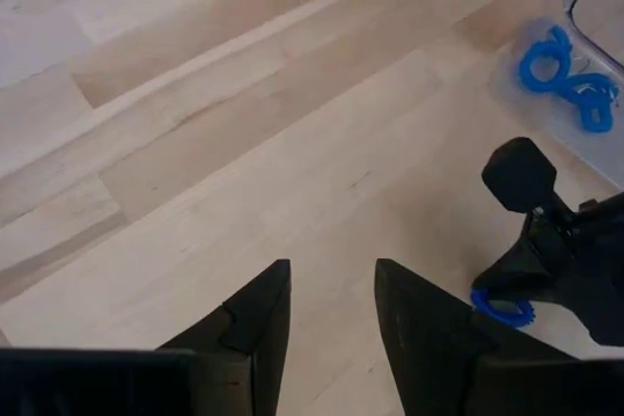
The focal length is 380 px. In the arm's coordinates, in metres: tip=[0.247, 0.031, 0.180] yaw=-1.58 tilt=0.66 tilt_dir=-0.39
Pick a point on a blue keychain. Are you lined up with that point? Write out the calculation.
Blue keychain: at (588, 89)
Spot straight below the gripper: (232, 297)
Gap right in the picture: about 0.366 m
Gap up in the picture: about 0.218 m
Picture right, in the arm's axes = (cos(yaw), sin(yaw)) = (cos(-1.58), sin(-1.58)) = (-0.009, -1.000)
Picture up, in the arm's axes = (-sin(yaw), cos(yaw)) = (1.000, -0.009)
Move = gap right * picture right + gap up * picture up = 0.366 * (-0.009, -1.000) + 0.218 * (1.000, -0.009) = (0.215, -0.368) m
Target = tip + move = (0.247, 0.031) + (0.215, -0.368) = (0.462, -0.337) m
Length of the move = sqrt(0.215^2 + (-0.368)^2) = 0.426 m
Lined up (within 0.02 m)? 0.426 >= 0.02, so no
